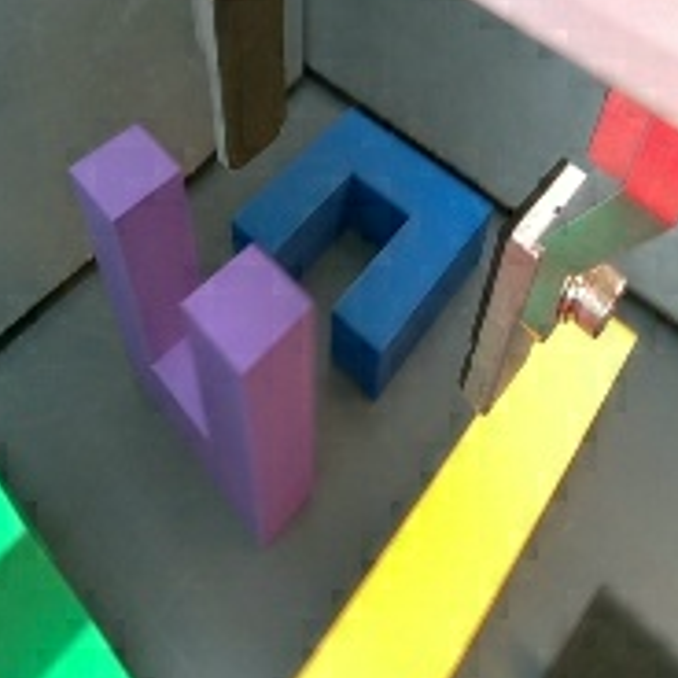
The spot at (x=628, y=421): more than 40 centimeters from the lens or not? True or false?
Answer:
false
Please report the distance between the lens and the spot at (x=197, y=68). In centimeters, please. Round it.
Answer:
36
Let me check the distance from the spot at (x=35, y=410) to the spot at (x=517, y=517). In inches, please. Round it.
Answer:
9
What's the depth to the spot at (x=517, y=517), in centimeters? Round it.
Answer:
22
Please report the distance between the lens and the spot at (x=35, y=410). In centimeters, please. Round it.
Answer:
28
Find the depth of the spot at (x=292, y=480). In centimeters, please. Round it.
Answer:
24
